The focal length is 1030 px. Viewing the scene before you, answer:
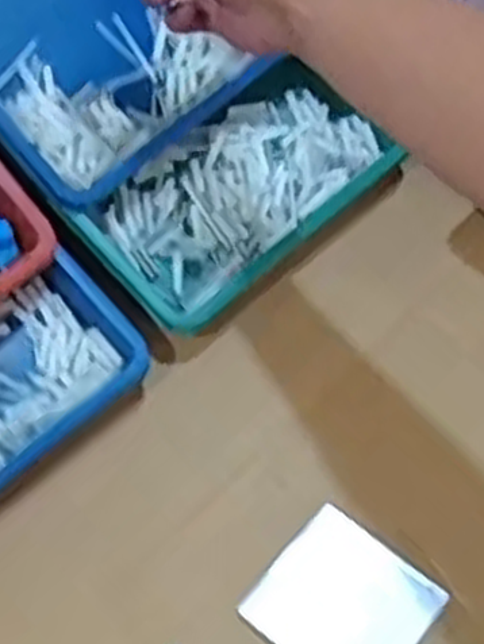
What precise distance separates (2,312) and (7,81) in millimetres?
156

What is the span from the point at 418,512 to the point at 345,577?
64mm

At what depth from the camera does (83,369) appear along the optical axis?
2.118ft

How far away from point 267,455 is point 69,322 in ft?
0.50

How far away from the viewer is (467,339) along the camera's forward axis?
2.264ft

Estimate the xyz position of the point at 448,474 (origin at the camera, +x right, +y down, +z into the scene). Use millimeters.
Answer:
(124, 93, 638)

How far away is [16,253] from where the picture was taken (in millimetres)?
645

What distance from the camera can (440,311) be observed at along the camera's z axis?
0.70 metres

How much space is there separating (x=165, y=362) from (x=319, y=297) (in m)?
0.12

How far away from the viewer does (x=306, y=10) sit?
53.1 cm

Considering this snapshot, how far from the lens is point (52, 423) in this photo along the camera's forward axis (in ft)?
2.07

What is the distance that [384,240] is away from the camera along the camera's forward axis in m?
0.72

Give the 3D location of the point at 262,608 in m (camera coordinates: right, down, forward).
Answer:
(0.011, 0.162, 0.585)

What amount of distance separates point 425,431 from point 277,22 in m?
0.27

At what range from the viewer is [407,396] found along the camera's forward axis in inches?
26.20

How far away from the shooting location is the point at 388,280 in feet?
2.33

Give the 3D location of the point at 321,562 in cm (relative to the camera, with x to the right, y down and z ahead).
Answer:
(4.5, 13.8, 59.6)

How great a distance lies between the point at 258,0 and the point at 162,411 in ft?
0.85
